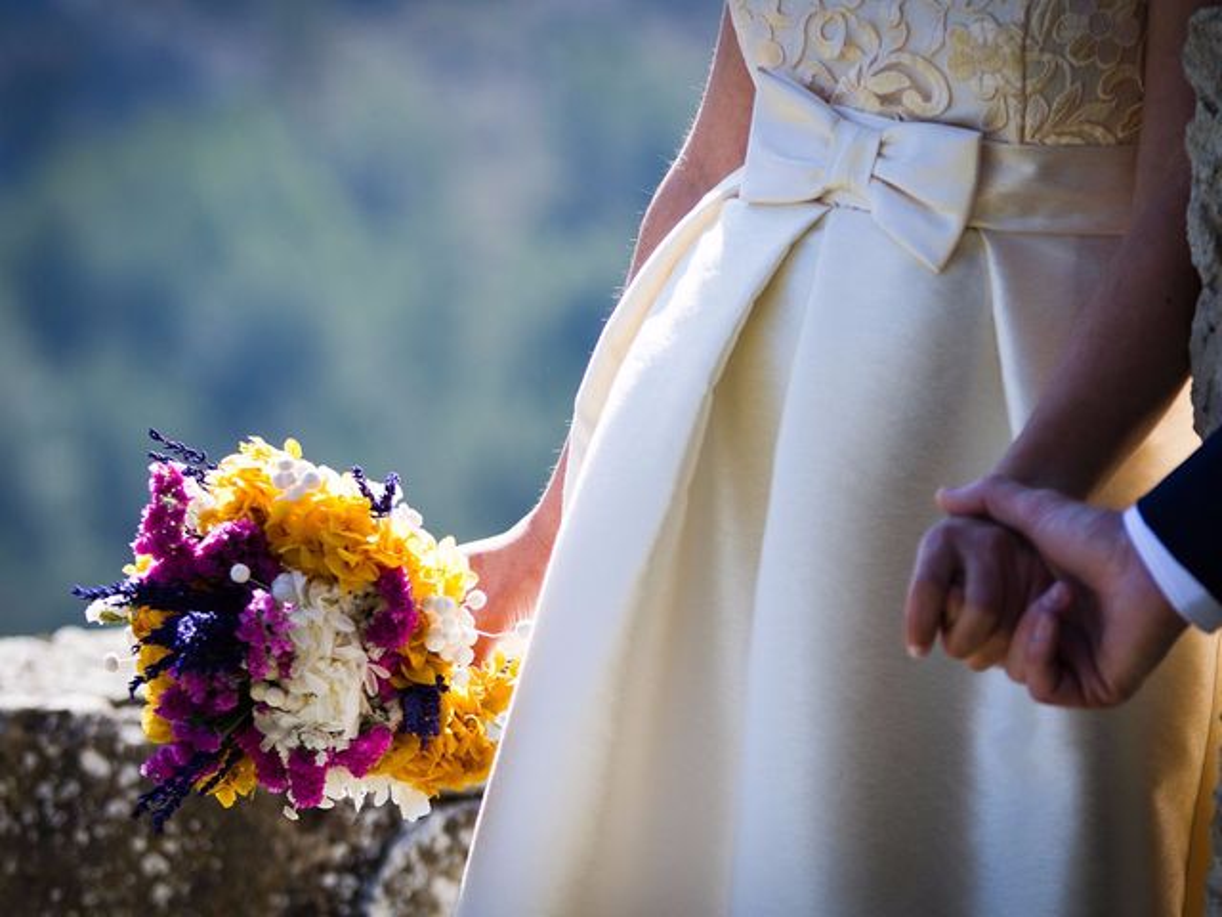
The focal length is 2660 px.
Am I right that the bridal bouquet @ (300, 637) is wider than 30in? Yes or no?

no

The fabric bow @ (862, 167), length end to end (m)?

I'd put the fabric bow @ (862, 167) at 0.153m.

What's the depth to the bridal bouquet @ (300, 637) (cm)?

Depth: 179.6cm.

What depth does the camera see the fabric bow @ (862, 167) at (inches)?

Close to 68.5in.

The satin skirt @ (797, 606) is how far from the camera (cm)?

Roughly 167.4cm from the viewpoint.

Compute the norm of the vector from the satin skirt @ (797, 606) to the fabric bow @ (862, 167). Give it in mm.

Close to 295mm.

